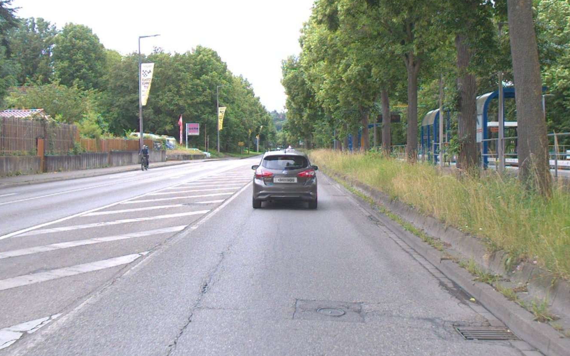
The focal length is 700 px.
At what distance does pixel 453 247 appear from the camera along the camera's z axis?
1033 cm

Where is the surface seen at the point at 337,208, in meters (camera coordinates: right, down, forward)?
(1.46, 0.79, 19.21)

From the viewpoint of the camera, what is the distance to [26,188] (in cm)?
2667

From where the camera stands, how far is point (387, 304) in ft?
23.6

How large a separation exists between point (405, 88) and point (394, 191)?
15646 millimetres

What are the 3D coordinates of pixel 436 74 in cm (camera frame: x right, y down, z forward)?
(593, -386, 2714)

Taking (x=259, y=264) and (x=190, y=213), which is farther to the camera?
(x=190, y=213)

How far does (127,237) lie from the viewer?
11925 millimetres

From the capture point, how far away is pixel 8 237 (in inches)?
463

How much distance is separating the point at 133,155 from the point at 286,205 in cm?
4362

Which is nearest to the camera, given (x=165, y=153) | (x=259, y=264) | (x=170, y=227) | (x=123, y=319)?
(x=123, y=319)

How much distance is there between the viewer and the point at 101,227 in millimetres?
13515

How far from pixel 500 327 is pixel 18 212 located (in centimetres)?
1343

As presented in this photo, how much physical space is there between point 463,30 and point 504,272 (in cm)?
1014

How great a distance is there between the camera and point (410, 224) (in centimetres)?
1289

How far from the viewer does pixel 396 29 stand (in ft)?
84.3

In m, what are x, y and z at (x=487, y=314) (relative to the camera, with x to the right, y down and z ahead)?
(1.95, 1.26, 6.73)

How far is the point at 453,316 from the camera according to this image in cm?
666

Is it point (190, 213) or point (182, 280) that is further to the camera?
point (190, 213)

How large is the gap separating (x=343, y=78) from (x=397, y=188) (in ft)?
48.9

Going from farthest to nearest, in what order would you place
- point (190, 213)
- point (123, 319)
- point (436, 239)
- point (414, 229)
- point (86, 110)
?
point (86, 110) > point (190, 213) > point (414, 229) > point (436, 239) > point (123, 319)

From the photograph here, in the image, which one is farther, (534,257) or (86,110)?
(86,110)

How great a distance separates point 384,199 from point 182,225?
22.4 ft
